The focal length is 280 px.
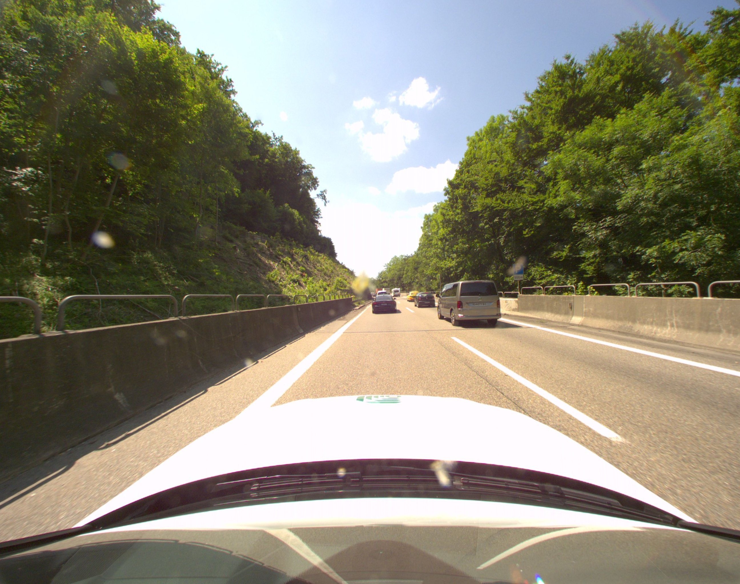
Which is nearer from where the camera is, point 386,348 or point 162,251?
point 386,348

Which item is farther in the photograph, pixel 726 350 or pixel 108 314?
pixel 108 314

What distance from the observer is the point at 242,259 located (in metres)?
33.4

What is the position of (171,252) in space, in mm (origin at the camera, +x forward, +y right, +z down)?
(25287, -18631, -3454)

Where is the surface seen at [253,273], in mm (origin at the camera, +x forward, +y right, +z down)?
(30568, -13494, -1786)

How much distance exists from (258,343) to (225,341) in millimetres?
1460

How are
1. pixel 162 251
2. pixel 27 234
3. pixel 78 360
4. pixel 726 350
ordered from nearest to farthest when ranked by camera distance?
pixel 78 360, pixel 726 350, pixel 27 234, pixel 162 251

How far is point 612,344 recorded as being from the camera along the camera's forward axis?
24.2ft

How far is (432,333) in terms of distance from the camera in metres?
10.2

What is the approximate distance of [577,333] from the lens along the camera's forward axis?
9.19m

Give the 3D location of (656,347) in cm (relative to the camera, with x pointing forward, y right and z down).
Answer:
(690, 700, 141)

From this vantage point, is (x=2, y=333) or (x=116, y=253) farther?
(x=116, y=253)

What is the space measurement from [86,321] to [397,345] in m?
15.9

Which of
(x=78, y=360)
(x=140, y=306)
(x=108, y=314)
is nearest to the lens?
(x=78, y=360)

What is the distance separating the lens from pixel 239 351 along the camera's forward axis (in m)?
6.51

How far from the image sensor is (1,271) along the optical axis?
1452 centimetres

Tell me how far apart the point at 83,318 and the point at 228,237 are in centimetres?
2478

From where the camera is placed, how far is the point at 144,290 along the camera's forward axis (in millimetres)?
17474

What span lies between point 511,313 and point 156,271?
24.8 metres

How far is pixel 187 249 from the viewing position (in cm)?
2749

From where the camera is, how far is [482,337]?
354 inches

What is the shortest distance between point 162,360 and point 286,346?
4.11 m

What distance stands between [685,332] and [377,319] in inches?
484
